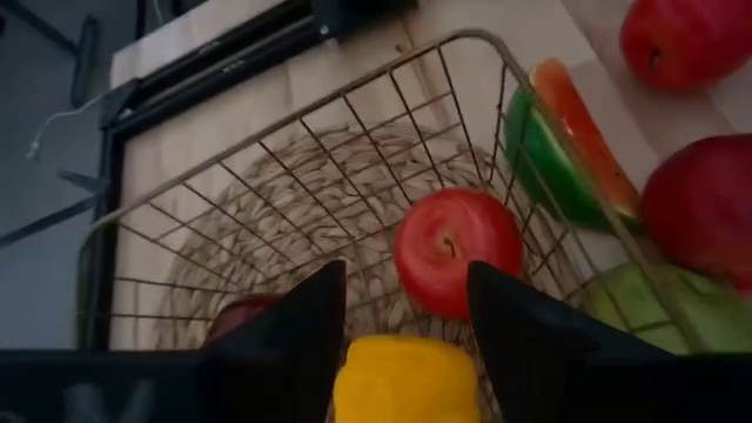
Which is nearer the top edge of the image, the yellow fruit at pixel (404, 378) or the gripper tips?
the gripper tips

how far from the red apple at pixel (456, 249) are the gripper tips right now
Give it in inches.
4.4 inches

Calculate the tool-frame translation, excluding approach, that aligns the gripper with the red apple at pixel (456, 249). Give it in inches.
right by 1.3 inches and down by 1.4 inches

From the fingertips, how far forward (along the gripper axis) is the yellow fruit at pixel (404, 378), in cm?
6.7 centimetres

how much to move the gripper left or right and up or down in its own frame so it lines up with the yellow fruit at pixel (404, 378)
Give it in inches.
right by 0.2 inches and down by 3.9 inches

